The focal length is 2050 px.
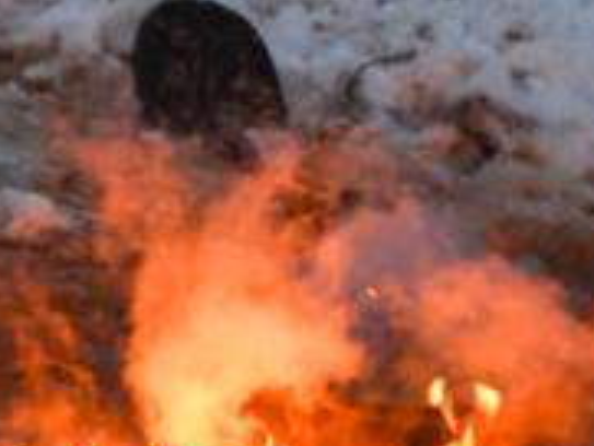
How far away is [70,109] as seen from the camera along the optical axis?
8.28 meters

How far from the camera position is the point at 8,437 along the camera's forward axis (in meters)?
5.49

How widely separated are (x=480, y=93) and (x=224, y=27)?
3.65 ft

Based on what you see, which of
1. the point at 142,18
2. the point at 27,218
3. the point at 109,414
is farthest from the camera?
the point at 142,18

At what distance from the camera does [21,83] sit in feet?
27.9

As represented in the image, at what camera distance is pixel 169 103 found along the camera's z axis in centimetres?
811

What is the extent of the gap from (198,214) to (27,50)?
1.81 m

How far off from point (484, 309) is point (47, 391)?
55.0 inches

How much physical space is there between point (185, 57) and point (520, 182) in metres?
1.40

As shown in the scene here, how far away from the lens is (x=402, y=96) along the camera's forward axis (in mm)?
8519

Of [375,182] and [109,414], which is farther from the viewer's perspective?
[375,182]

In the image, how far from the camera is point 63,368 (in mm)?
5954

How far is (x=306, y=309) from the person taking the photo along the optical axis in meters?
6.31

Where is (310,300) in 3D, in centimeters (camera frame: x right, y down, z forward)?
(4, 24, 640)

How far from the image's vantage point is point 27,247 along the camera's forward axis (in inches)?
275

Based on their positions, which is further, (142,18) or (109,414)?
(142,18)

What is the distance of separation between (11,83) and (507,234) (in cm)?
232

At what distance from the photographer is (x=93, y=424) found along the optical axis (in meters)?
5.58

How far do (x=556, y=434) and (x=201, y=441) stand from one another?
1.09m

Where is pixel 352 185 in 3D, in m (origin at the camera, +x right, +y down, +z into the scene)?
(0.21, -0.14, 7.69)

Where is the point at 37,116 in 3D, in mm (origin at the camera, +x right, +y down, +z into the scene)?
(-997, -415, 8181)

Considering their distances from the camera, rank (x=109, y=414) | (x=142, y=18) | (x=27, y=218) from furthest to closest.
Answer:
(x=142, y=18)
(x=27, y=218)
(x=109, y=414)
